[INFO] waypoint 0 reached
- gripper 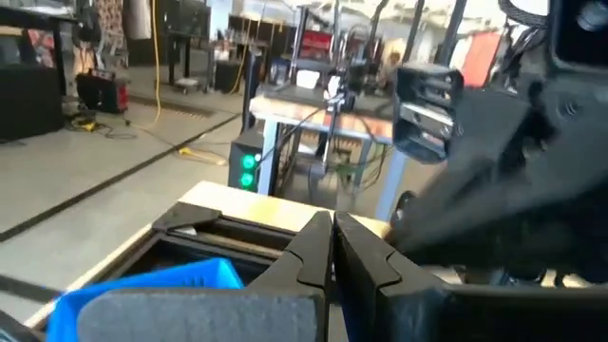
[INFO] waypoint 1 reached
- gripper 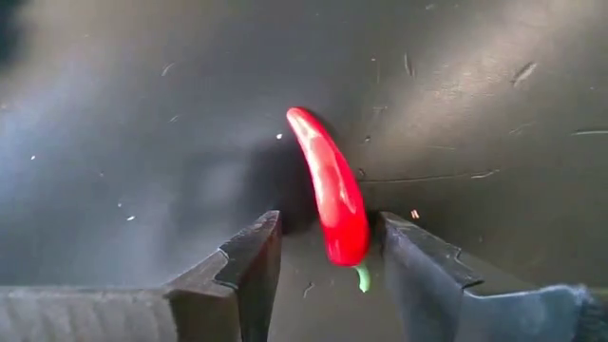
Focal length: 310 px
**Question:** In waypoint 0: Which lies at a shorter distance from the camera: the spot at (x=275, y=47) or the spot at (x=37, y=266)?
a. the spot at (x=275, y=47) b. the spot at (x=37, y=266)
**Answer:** b.

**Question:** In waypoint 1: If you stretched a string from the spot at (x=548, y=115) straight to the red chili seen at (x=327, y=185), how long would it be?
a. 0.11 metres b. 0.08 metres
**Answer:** b.

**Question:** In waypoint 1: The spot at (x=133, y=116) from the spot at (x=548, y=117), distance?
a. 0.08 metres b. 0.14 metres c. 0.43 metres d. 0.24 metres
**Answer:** b.

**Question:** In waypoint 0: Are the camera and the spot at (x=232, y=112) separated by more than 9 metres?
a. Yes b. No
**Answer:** b.

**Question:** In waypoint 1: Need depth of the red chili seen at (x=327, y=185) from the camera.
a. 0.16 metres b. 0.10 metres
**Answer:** b.

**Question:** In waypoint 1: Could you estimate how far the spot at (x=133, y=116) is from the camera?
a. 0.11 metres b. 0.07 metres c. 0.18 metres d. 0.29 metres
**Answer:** a.

